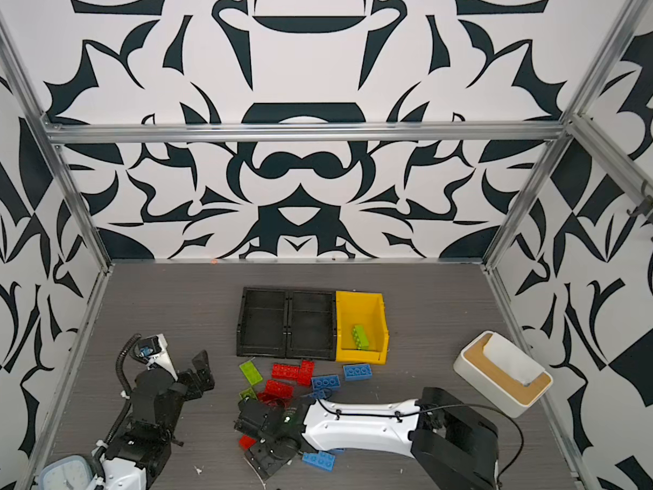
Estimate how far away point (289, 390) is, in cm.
97.0
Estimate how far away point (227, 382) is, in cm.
97.9
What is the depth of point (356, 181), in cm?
109.0
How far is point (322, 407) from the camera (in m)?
0.62
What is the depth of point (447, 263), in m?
1.28
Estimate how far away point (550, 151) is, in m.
0.98
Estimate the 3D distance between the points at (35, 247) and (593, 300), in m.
1.25
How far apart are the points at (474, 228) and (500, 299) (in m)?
0.23
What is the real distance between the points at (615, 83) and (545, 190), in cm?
27.0
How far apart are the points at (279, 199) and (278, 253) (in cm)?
19.9
